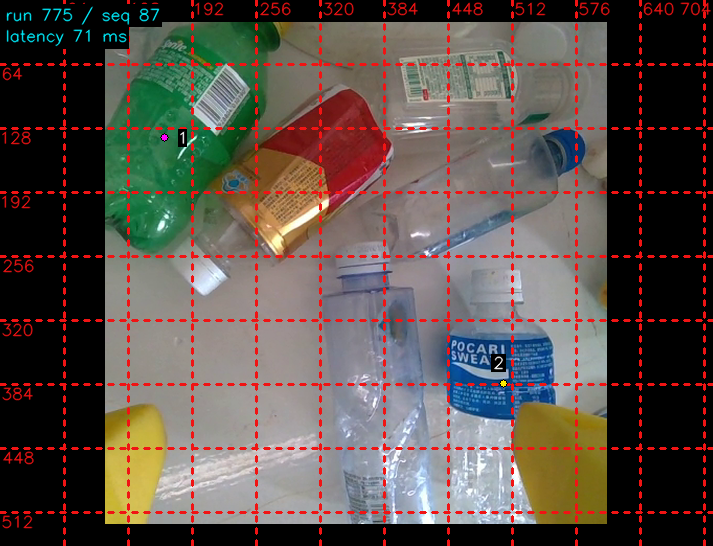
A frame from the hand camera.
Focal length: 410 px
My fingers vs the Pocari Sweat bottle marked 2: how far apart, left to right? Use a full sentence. Centering the tool tip on the Pocari Sweat bottle marked 2 calls for a sideways translation of 9.5 centimetres right.
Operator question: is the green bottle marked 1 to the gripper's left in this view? Yes.
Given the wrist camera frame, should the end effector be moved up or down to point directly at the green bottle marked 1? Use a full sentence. In the wrist camera image, pointing straight at the green bottle marked 1 requires the gripper to move up.
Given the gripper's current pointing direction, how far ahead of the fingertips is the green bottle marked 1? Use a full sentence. The fingertips would draw level with the green bottle marked 1 after a forward move of 13.1 centimetres.
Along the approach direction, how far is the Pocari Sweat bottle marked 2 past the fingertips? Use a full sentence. Measured along the approach axis, the fingertips are short of the Pocari Sweat bottle marked 2 by 11.5 centimetres.
